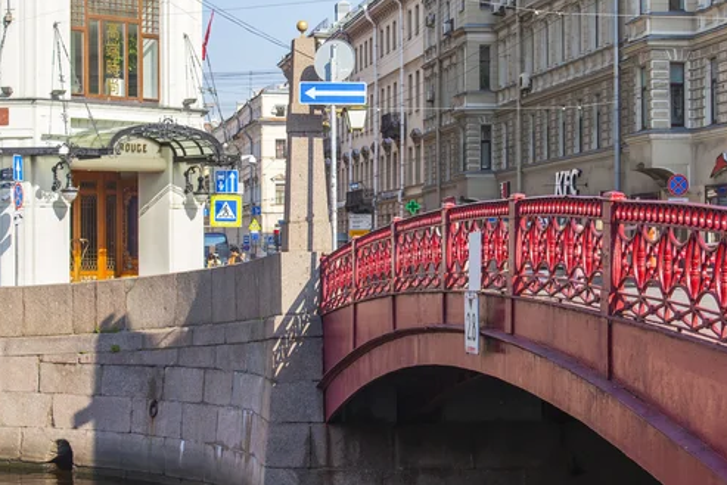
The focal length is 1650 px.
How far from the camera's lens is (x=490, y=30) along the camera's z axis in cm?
5535

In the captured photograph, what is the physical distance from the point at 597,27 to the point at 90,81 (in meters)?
16.7

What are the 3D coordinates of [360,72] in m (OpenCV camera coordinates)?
(-0.14, -8.04, 78.18)

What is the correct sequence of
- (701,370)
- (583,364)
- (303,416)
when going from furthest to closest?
1. (303,416)
2. (583,364)
3. (701,370)

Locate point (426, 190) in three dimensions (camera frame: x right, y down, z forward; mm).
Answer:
(2447, -1992, 63606)

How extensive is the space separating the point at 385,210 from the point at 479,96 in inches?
727

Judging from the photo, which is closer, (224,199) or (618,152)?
(224,199)

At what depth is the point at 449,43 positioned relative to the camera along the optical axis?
5897cm

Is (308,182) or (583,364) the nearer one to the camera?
(583,364)

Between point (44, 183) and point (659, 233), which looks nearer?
point (659, 233)

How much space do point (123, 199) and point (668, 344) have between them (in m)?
24.3

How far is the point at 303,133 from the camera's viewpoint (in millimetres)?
19378

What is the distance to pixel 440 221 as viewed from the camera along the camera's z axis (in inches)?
569

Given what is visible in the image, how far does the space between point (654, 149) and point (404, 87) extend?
31.0 m

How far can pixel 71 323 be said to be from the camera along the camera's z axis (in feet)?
80.4

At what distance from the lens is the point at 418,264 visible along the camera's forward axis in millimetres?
15134

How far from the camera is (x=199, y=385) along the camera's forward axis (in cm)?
2210

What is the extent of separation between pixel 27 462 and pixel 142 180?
9.19 meters

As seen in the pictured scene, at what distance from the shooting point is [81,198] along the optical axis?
3212 centimetres

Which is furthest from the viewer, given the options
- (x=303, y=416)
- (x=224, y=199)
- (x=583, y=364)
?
(x=224, y=199)

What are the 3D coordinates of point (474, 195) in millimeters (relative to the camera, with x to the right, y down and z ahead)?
(3736, -1594, 55647)

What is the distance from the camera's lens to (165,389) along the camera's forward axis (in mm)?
22877

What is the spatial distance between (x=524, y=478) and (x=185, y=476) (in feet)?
17.7
